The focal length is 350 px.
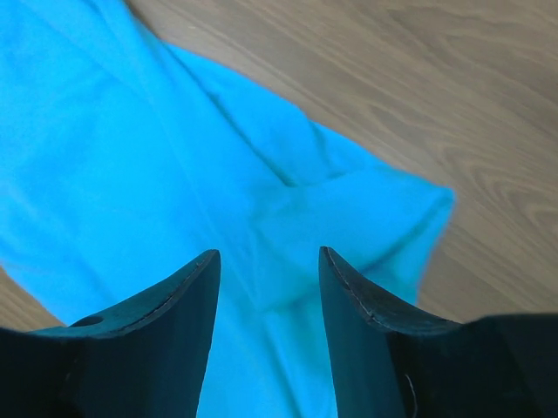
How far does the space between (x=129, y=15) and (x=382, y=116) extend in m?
0.193

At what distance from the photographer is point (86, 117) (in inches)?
10.33

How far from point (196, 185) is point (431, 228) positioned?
0.169 meters

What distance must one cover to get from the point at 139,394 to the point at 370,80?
22.7 cm

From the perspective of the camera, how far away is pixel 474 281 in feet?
0.778

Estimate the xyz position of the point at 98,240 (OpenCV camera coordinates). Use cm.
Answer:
(-14.5, 2.3, 27.3)

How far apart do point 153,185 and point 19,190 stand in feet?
0.382

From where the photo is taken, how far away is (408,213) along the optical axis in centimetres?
23.5

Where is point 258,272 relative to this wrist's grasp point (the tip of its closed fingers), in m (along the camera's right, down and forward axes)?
(-0.011, 0.026, 0.108)

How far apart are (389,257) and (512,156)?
104 millimetres

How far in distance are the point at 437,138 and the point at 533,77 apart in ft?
0.227

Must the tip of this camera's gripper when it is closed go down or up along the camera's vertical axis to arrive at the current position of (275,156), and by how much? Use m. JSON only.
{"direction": "up", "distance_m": 0.058}

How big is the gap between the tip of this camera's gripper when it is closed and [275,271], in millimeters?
108

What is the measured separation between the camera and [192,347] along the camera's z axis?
102 millimetres

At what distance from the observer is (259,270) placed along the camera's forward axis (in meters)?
0.257

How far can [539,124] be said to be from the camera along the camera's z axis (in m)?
0.221

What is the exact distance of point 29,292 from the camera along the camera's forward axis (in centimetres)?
28.4

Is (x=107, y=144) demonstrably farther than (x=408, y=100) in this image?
Yes

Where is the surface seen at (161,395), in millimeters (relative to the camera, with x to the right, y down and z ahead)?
(-27, 42, 77)

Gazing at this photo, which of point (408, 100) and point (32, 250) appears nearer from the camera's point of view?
point (408, 100)

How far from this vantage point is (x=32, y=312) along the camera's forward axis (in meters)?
0.293

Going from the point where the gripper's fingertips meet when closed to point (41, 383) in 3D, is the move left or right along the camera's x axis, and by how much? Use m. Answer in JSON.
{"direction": "left", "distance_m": 0.026}

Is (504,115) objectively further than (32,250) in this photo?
No

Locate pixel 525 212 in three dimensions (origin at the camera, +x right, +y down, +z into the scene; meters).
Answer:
(0.163, 0.000, 0.228)

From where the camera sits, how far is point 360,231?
0.241 metres
